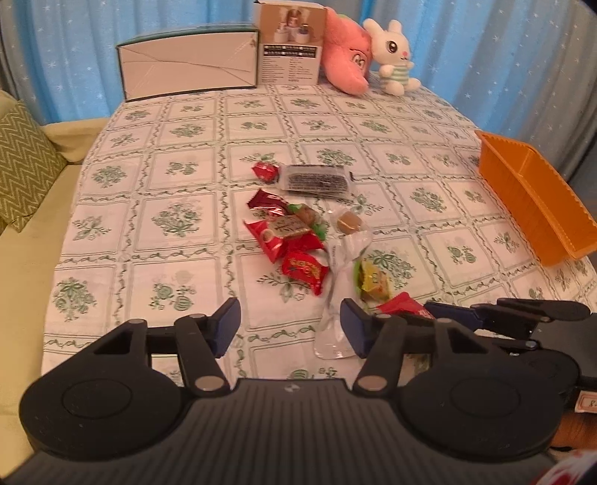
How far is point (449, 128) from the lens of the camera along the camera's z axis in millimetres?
494

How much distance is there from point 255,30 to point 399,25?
0.36m

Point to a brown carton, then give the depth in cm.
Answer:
[291, 44], 46.5 cm

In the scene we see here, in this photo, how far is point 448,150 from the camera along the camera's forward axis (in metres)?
0.43

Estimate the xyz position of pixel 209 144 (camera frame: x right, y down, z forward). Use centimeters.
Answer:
(-11.2, -12.5, 35.7)

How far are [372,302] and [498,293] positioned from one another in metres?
0.17

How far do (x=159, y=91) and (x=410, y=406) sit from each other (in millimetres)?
588

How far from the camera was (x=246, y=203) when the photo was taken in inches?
10.59

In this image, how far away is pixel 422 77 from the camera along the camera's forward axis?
0.77m

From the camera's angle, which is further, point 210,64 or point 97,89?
point 97,89

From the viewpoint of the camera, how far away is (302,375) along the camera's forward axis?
0.621 ft

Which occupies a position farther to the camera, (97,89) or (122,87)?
(97,89)

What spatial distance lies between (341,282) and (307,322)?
0.04m

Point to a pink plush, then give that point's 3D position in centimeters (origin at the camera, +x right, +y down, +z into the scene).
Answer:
(347, 56), at (11.9, -38.6, 50.1)

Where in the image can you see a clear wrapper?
(335, 299)

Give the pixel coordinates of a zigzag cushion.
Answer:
(22, 164)

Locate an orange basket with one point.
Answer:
(533, 197)

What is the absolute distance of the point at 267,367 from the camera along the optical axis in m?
0.19

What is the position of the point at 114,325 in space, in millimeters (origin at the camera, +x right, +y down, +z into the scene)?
(-148, 75, 191)

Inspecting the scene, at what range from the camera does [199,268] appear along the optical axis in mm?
238

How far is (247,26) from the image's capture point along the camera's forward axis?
0.43m

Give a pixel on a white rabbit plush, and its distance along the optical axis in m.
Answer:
(394, 56), 0.493 m
